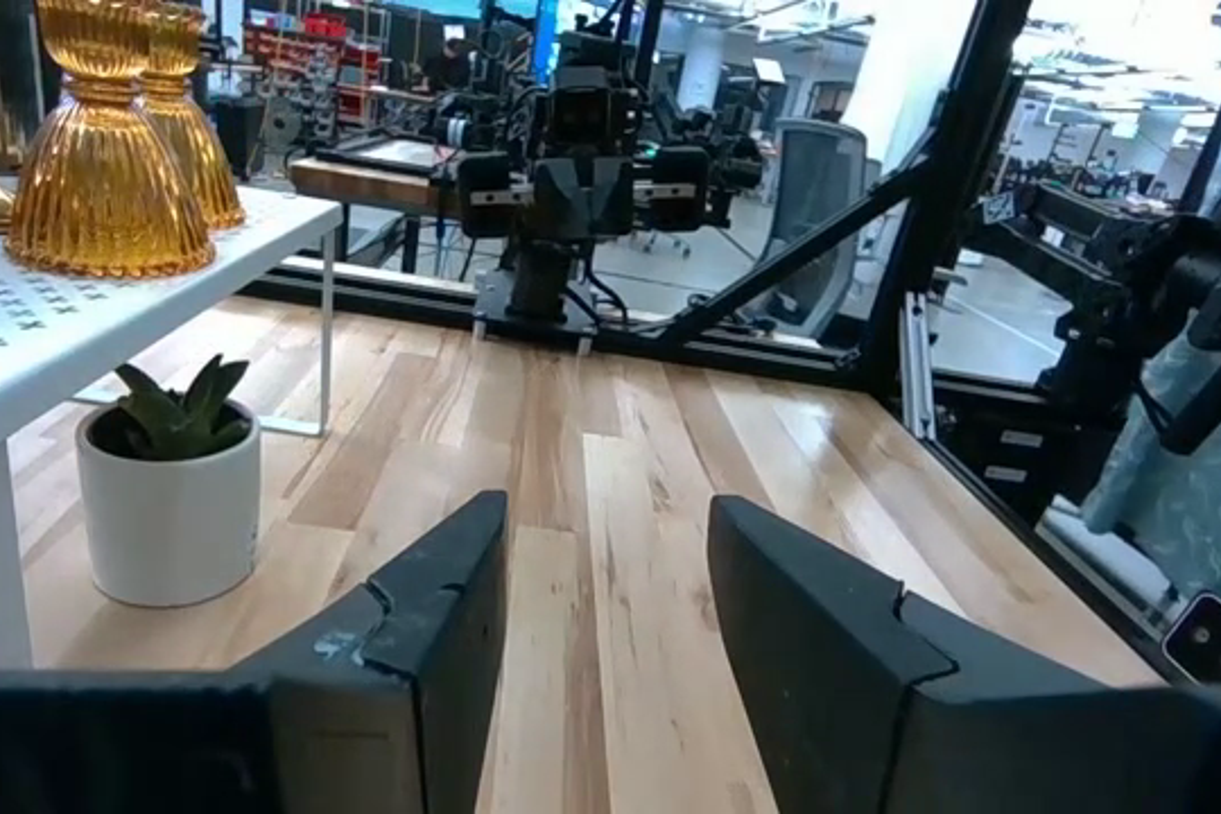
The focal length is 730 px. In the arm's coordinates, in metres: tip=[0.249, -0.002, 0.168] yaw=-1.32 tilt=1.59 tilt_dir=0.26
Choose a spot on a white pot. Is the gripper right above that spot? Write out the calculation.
White pot: at (168, 489)
Where the gripper would land: below the picture
Offset right in the picture ≈ -0.161 m
Offset up in the picture ≈ 0.186 m
Picture right, in the arm's axes = (cos(yaw), sin(yaw)) = (cos(-1.32), sin(-1.32)) = (0.248, -0.969)
Picture up, in the arm's axes = (-sin(yaw), cos(yaw)) = (0.969, 0.248)
Move = offset right × picture right + offset up × picture up = -0.161 × (0.248, -0.969) + 0.186 × (0.969, 0.248) = (0.140, 0.202) m
Goal = tip + move = (0.249, -0.002) + (0.140, 0.202) = (0.389, 0.200) m
Length of the move = √(0.140² + 0.202²) = 0.246 m
Lined up (within 0.02 m)? 0.246 ≥ 0.02, so no
